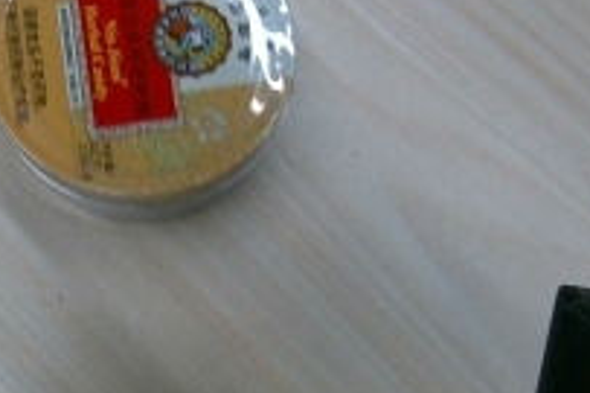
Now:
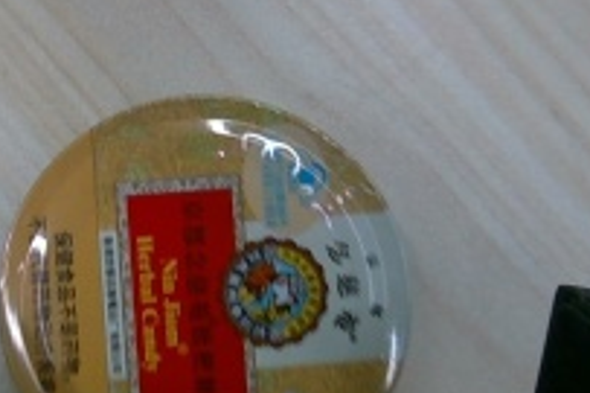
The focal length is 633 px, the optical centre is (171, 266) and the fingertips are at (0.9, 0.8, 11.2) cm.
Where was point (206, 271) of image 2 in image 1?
[138, 27]
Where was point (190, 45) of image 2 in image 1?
out of view
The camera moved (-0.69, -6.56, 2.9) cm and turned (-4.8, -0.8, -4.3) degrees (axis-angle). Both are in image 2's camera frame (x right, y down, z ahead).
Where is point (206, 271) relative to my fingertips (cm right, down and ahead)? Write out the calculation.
Same point in image 1: (138, 27)
Lens distortion: small
Corrected for the turn = (138, 27) rotated by (4.8, 0.8, 4.3) degrees = (167, -37)
Shift in y = -37 - 271 = -308 px
Pixels from centre = -37 - 266 = -303 px
Depth = (focal length * move down - pixels from centre * move ahead) / shift = (633 * (-6.56) - (-303) * 2.9) / (-308) = (-4152.48 - (-878.7)) / (-308) = -3273.78 / (-308) = 10.6 cm
Right of the camera = (x - centre x) * depth / focal length = (206 - 171) * 10.6 / 633 = 0.6 cm
Down from the camera = (y - centre y) * depth / focal length = (271 - 266) * 10.6 / 633 = 0.1 cm
From the fingertips = (right, down, depth) - fingertips = (0.6, 0.1, 10.6) - (0.9, 0.8, 11.2) = (-0.3, -0.7, -0.6) cm
Between the fingers? yes
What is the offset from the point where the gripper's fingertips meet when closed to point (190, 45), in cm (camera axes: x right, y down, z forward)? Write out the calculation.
Same point in image 1: out of view, so can't triangulate
Depth: about 13.0 cm
Right of the camera = (x - centre x) * depth / focal length = (190 - 171) * 13.0 / 633 = 0.4 cm
Down from the camera = (y - centre y) * depth / focal length = (45 - 266) * 13.0 / 633 = -4.5 cm
From the fingertips = (right, down, depth) - fingertips = (0.4, -4.5, 13.0) - (0.9, 0.8, 11.2) = (-0.5, -5.3, 1.8) cm
Between the fingers? no
